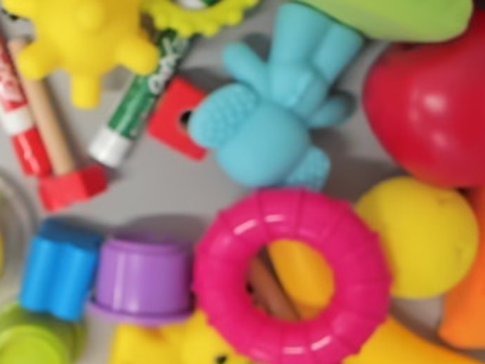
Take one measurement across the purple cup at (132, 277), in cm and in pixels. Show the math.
Physical size ≈ 4.8 cm
Opposite edges: (99, 271), (190, 288)
Size in pixels = √((190 − 99)² + (288 − 271)²) = 93 px
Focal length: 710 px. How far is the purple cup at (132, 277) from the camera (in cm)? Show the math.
Depth = focal length × physical size ÷ size in pixels = 710 × 4.8 ÷ 93 = 36.6 cm
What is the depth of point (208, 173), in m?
0.389
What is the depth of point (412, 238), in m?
0.342
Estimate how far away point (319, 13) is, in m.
0.333
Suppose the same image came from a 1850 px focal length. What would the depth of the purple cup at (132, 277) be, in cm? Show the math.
Depth = focal length × physical size ÷ size in pixels = 1850 × 4.8 ÷ 93 = 95.5 cm
